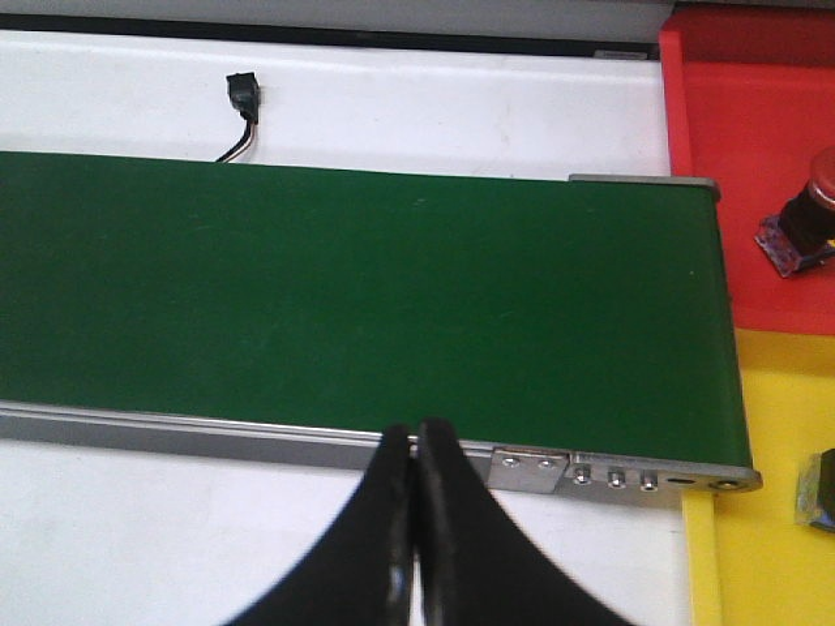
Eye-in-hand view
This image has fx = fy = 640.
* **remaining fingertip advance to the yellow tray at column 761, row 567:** 15 cm
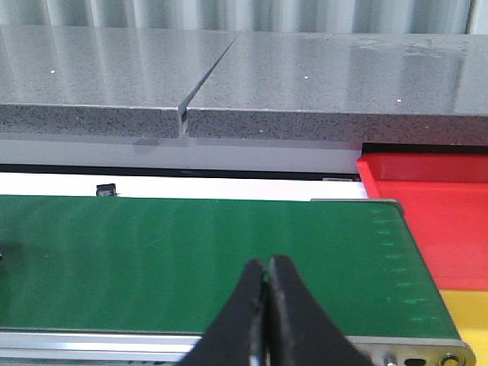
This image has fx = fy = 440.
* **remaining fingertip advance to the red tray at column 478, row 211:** 35 cm
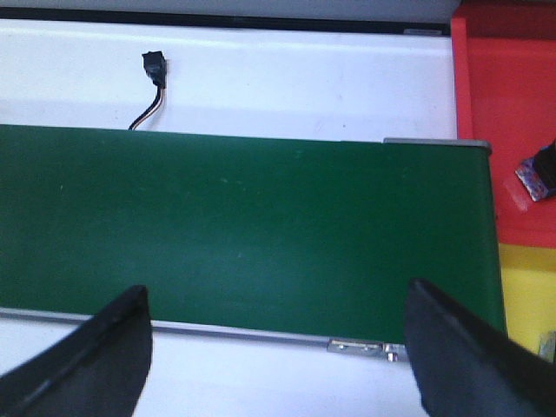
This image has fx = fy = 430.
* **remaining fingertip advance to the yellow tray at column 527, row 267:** 21 cm
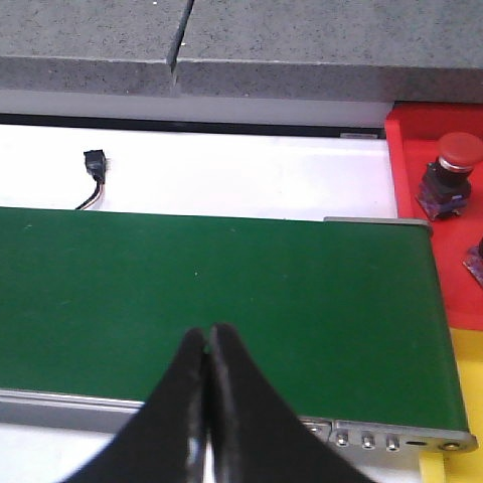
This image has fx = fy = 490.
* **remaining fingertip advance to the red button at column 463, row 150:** 30 cm
